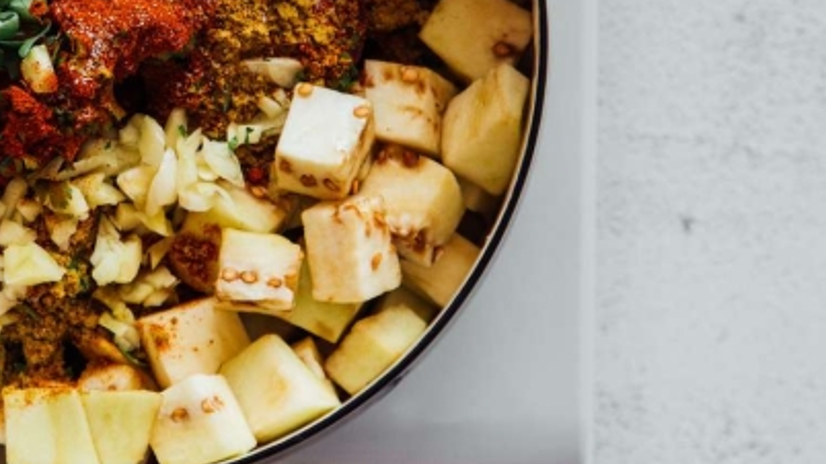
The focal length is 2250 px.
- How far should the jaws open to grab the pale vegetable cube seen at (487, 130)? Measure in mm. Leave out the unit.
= 21
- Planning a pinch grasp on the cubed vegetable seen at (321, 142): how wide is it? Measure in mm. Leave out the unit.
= 22
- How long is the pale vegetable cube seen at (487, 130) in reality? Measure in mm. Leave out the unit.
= 32
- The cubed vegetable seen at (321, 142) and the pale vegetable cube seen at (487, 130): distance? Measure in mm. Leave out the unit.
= 45
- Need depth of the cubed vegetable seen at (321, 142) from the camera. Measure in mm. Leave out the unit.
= 592
